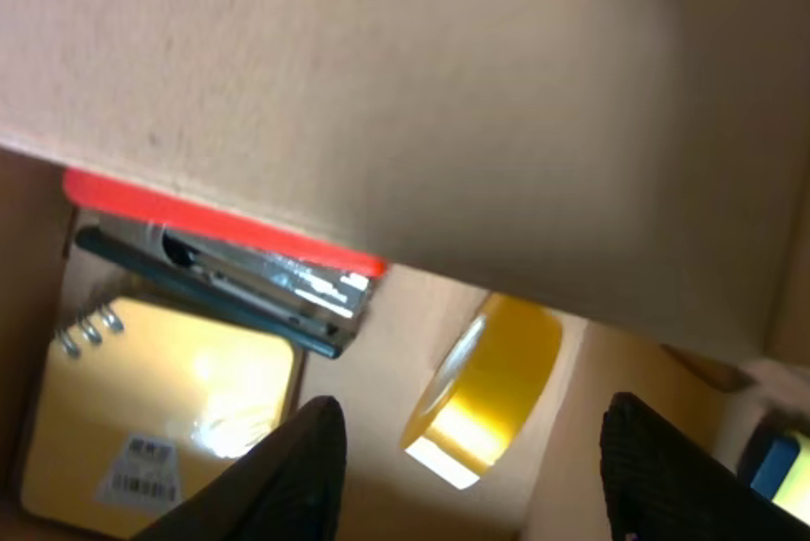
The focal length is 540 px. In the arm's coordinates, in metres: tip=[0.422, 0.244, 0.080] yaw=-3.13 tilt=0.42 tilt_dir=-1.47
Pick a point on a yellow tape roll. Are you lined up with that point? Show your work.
Yellow tape roll: pixel (493, 374)
Spot straight below the gripper: (474, 377)
Offset right in the image ≈ 0.004 m
Offset up in the image ≈ 0.000 m
Image right, in the arm's axes = (cos(yaw), sin(yaw)) = (cos(-3.13), sin(-3.13)) = (-1.000, -0.012)
Image up, in the arm's axes = (-sin(yaw), cos(yaw)) = (0.012, -1.000)
Move = offset right · image right + offset up · image up = 0.004 · (-1.000, -0.012) + 0.000 · (0.012, -1.000) = (-0.004, 0.000) m
Goal = tip + move = (0.422, 0.244) + (-0.004, 0.000) = (0.418, 0.244) m
Distance to move = √((-0.004)² + 0.000²) = 0.004 m
Lined up (within 0.02 m)? 0.004 < 0.02, so yes
